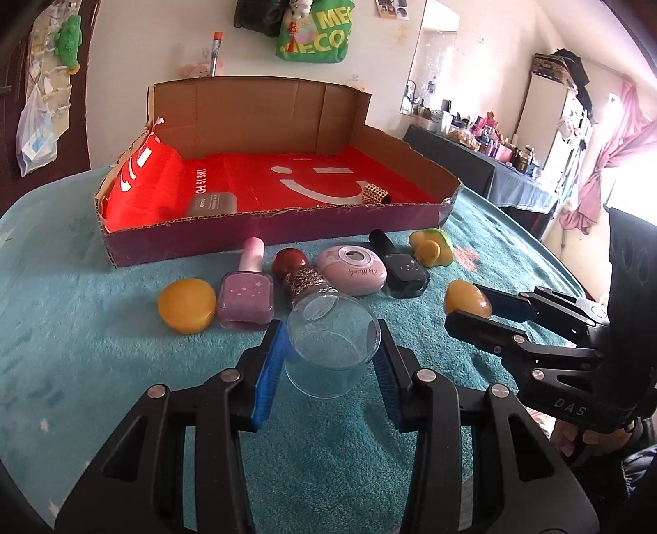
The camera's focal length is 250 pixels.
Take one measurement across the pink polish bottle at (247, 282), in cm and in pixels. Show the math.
Physical size ≈ 3.3 cm
Edges: (221, 281), (273, 284)
Size in the image = √((273 - 221)² + (284 - 281)²) = 52 px
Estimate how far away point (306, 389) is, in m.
0.11
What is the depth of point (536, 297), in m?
0.14
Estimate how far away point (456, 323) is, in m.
0.14
